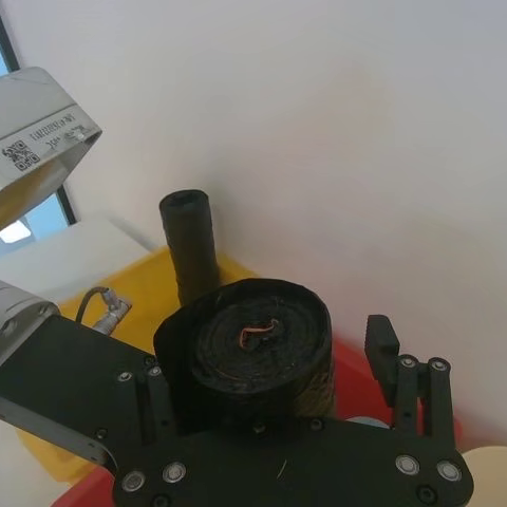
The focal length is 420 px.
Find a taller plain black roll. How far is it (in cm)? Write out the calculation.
Position in the image: (186, 210)
Edge pixels: (170, 250), (214, 241)
Size in pixels = sqrt((214 - 170)^2 + (250 - 241)^2) = 45 px
True size: about 4.2 cm
Distance from the camera = focal length * true size / size in pixels = 420 * 4.2 / 45 = 39.2 cm
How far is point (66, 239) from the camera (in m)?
0.633
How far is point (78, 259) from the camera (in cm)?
59.2
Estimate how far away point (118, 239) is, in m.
0.624
